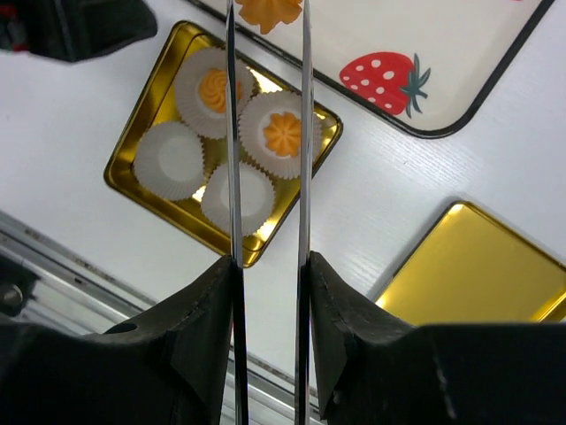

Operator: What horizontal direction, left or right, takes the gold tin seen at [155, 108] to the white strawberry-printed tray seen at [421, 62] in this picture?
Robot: Right.
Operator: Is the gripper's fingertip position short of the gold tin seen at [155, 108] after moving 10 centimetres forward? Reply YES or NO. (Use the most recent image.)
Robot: YES.
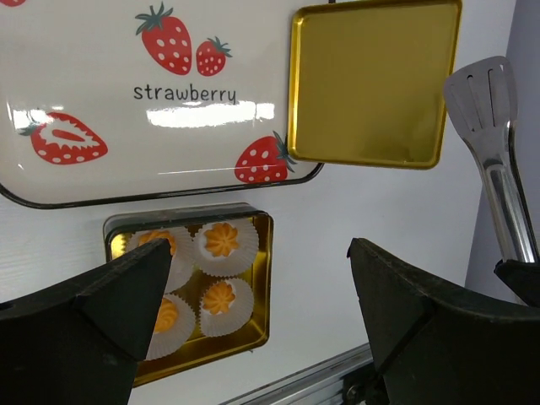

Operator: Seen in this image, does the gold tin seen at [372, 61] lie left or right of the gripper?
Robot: Right.
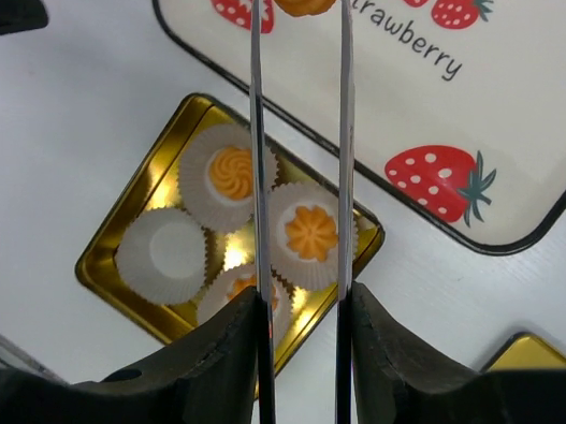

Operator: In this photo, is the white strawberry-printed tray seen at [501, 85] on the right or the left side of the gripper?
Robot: Right.
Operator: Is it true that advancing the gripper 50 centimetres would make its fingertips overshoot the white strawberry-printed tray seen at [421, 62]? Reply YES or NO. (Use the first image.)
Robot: YES.
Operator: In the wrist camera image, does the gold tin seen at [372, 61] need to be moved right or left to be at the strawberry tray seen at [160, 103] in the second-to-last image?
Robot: Left.
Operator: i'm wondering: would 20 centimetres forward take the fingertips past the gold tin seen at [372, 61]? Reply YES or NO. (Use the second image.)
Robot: NO.
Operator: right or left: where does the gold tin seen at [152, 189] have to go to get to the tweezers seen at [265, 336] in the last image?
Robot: Right.
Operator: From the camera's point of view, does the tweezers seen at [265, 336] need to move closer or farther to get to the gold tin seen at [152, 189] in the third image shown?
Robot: Farther.
